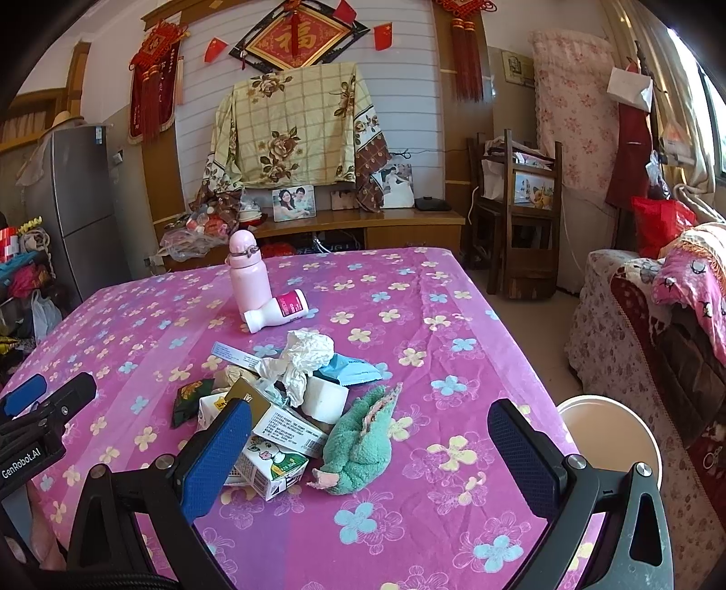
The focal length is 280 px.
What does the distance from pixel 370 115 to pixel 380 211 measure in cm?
58.4

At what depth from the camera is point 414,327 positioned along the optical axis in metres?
0.454

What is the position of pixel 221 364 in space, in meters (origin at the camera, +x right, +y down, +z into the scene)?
(-0.229, 0.066, 0.398)

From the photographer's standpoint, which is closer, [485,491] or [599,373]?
[485,491]

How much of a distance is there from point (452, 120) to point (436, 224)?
29.56 inches

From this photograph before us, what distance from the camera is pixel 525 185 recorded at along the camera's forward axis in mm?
1160

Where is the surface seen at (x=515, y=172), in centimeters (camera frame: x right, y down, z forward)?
(75.6, -76.0, 112.5)

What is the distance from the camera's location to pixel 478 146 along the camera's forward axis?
1.354 meters

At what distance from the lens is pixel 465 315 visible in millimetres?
479

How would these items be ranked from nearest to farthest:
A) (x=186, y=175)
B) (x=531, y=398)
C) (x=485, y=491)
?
(x=485, y=491)
(x=531, y=398)
(x=186, y=175)

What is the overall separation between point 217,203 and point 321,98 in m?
0.853

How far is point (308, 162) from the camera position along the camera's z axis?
140.5 cm

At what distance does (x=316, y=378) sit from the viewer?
0.300 m

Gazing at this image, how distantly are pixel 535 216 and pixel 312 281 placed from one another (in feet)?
4.179

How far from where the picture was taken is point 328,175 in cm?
144.4

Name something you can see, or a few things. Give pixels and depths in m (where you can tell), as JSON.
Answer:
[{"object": "sofa", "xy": [658, 318]}, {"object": "white bin", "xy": [608, 436]}, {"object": "small drink carton", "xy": [272, 468], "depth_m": 0.204}, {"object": "green cloth", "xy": [363, 443], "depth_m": 0.217}]

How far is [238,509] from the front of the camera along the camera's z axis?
20.5 cm

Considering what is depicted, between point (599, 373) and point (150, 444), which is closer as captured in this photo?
point (150, 444)
